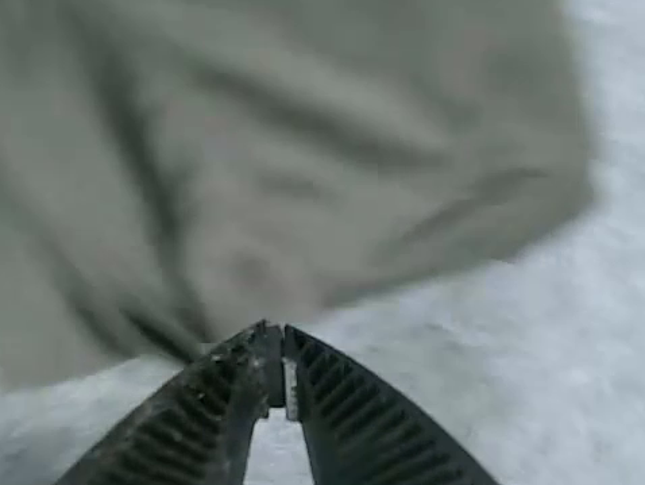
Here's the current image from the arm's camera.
The range from the camera to the surface at (441,228) is 22.6 centimeters.
The surface at (539,296) is farther from the camera than the surface at (481,56) by 3.7 centimeters.
Measured point to point, the surface at (536,199) and the olive shirt at (269,146) are 10.5 centimeters apart.
From where the picture was taken, the surface at (386,20) is about 20.1 centimeters away.
Measured in 3D, the distance from the surface at (455,265) to the surface at (441,228) is 1.7 centimeters.
In camera coordinates, the surface at (455,265) has a depth of 23.3 centimeters.
The range from the camera to the olive shirt at (269,146) is 20.2 centimeters.
